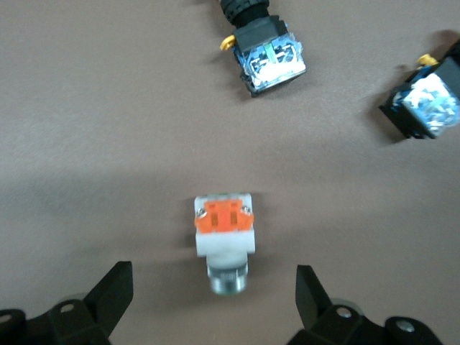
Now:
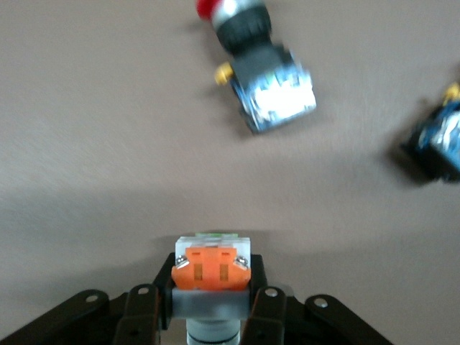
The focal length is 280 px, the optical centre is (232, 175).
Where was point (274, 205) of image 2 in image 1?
[270, 157]
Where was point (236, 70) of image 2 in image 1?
[237, 38]
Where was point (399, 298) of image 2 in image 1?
[373, 236]
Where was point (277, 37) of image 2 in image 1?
[274, 8]
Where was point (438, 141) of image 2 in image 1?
[409, 102]
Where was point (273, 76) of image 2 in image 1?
[269, 44]
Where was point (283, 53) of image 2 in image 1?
[278, 24]
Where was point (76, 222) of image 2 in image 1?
[101, 172]
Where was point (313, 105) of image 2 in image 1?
[304, 69]
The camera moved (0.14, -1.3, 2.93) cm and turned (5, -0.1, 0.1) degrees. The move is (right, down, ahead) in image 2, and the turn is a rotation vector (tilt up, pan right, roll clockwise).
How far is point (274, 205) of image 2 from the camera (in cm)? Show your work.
Match in image 1: (270, 157)
Lens distortion: small
With the camera's turn undone = (270, 157) rotated by (-5, 0.1, -0.1) degrees = (270, 181)
Parallax in y = 181 - 205 = -24 px
Pixels from centre = 181 - 175 = 6 px
Depth = (focal length * move down - pixels from centre * move ahead) / parallax = (280 * (-1.3) - 6 * 2.93) / (-24) = (-364 - 17.58) / (-24) = -381.58 / (-24) = 15.9 cm
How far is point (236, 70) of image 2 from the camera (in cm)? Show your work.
Match in image 1: (237, 38)
Lens distortion: small
With the camera's turn undone = (237, 38) rotated by (-5, 0.1, -0.1) degrees = (237, 67)
Parallax in y = 67 - 70 = -3 px, too small to triangulate
Depth ≈ 13.5 cm
